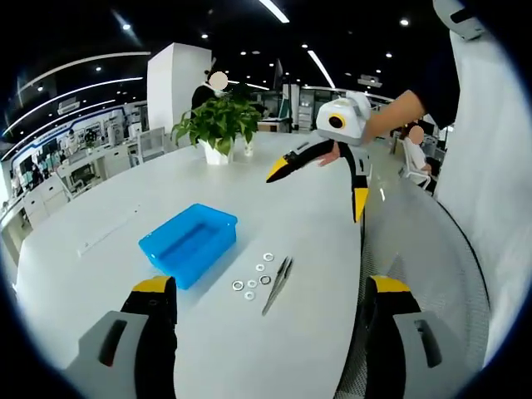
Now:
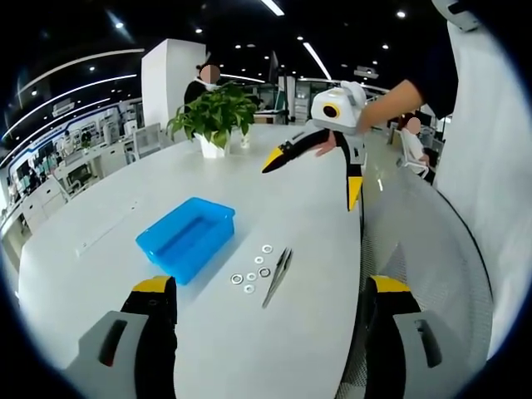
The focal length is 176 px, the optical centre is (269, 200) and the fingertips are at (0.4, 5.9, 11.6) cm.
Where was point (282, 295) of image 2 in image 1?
[283, 303]
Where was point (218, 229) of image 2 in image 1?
[220, 236]
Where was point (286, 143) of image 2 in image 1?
[290, 153]
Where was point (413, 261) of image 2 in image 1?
[412, 272]
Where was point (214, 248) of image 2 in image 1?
[217, 254]
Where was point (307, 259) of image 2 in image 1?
[308, 268]
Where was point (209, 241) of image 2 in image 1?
[211, 247]
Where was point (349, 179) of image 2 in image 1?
[355, 191]
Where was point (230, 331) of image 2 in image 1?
[230, 335]
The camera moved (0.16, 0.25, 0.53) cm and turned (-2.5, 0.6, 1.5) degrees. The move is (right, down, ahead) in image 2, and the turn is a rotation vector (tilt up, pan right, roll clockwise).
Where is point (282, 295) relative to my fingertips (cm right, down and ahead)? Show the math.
Match in image 1: (283, 303)
Lens distortion: too large to triangulate
Depth by eye ≈ 22.8 cm
Right of the camera ≈ 2.0 cm
Down from the camera ≈ 13.8 cm
Offset = (right, down, depth) − fingertips = (2.0, 13.8, 22.8) − (0.4, 5.9, 11.6) = (1.6, 7.9, 11.2) cm
Between the fingers? no
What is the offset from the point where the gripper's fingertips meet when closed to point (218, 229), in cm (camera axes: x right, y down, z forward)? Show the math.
Match in image 1: (220, 236)
Lens distortion: small
Corrected for the turn = (220, 236) rotated by (2.5, -0.6, -1.5) degrees = (219, 229)
Shift in x = 219 − 218 = 1 px, too small to triangulate
Depth by eye ≈ 29.1 cm
Right of the camera ≈ -8.8 cm
Down from the camera ≈ 5.0 cm
Offset = (right, down, depth) − fingertips = (-8.8, 5.0, 29.1) − (0.4, 5.9, 11.6) = (-9.2, -0.9, 17.5) cm
Between the fingers? no
